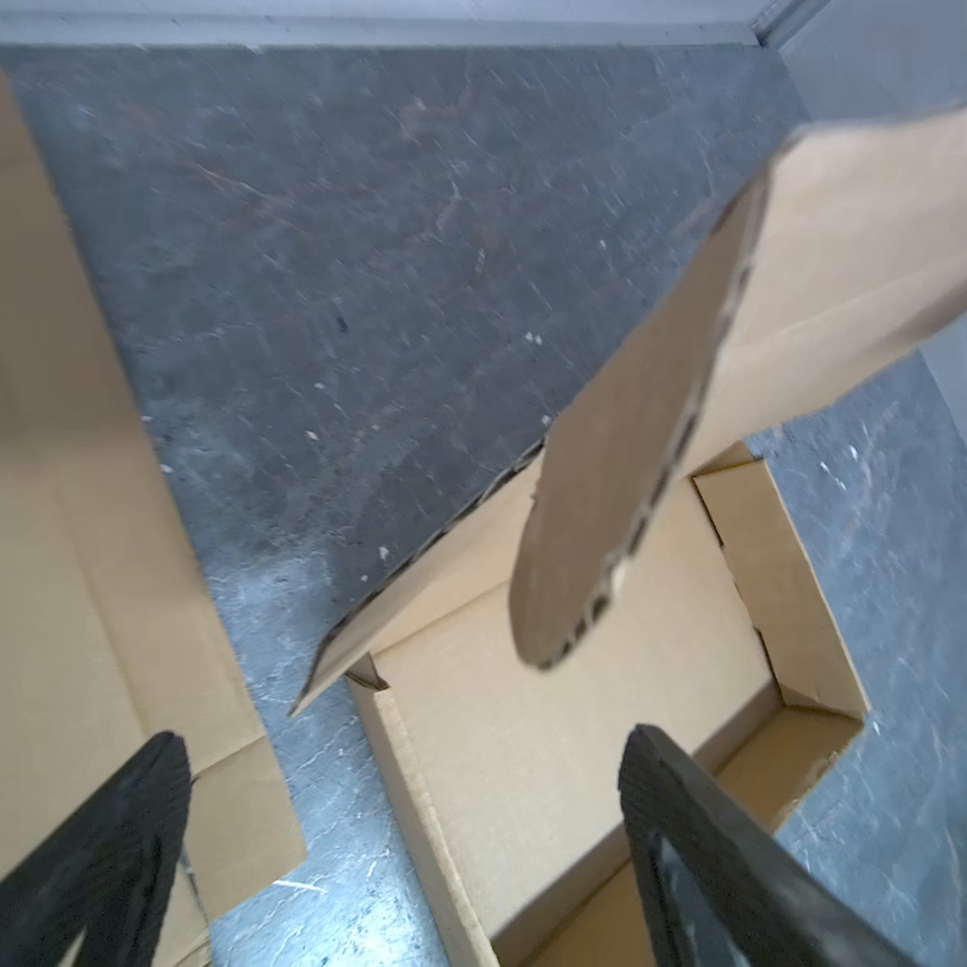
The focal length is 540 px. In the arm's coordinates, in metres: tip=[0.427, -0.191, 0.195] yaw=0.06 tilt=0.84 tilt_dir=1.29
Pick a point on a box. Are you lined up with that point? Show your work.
Box: pixel (652, 572)
Going straight down, the gripper lands at: (270, 693)
Offset right in the image ~ 0.242 m
Offset up in the image ~ 0.061 m
Image right, in the arm's axes = (cos(yaw), sin(yaw)) = (cos(0.06), sin(0.06)) = (0.998, 0.060)
Image up, in the arm's axes = (-sin(yaw), cos(yaw)) = (-0.060, 0.998)
Move = offset right * image right + offset up * image up = 0.242 * (0.998, 0.060) + 0.061 * (-0.060, 0.998) = (0.238, 0.075) m
Goal = tip + move = (0.427, -0.191) + (0.238, 0.075) = (0.665, -0.116) m
Length of the move = sqrt(0.238**2 + 0.075**2) = 0.250 m
Lined up (within 0.02 m)? 0.250 >= 0.02, so no
